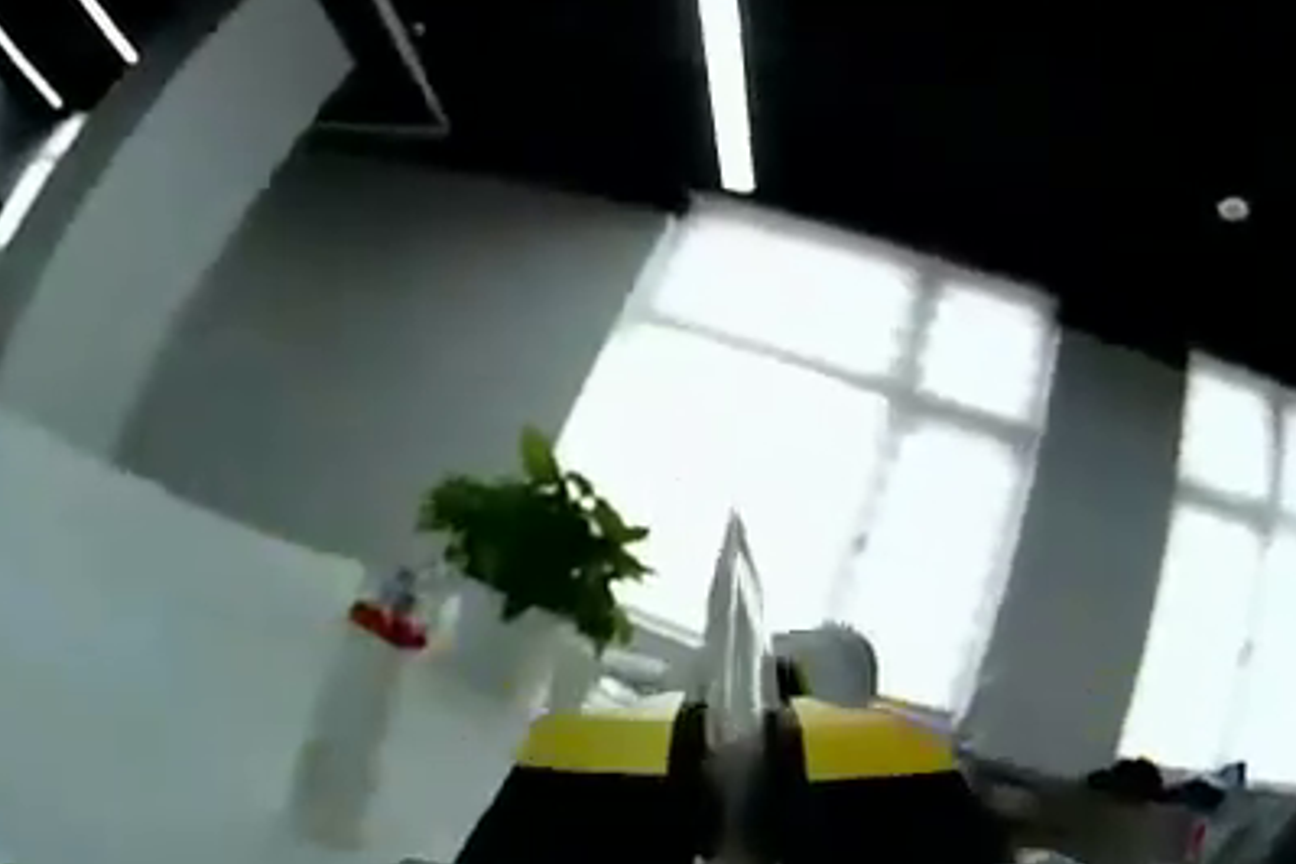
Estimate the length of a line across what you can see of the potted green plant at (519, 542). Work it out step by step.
Real size ≈ 28.9 cm
Edges: (480, 479), (581, 639)
Size in pixels = √((581 − 480)² + (639 − 479)²) = 189 px
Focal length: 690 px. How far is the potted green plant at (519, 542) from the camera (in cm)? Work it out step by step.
Distance from the camera = focal length × real size ÷ size in pixels = 690 × 28.9 ÷ 189 = 105.5 cm
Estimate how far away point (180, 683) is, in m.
0.313
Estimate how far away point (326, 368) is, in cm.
293.4
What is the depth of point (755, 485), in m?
2.635
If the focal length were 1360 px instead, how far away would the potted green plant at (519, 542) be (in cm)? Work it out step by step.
Distance from the camera = focal length × real size ÷ size in pixels = 1360 × 28.9 ÷ 189 = 208.0 cm
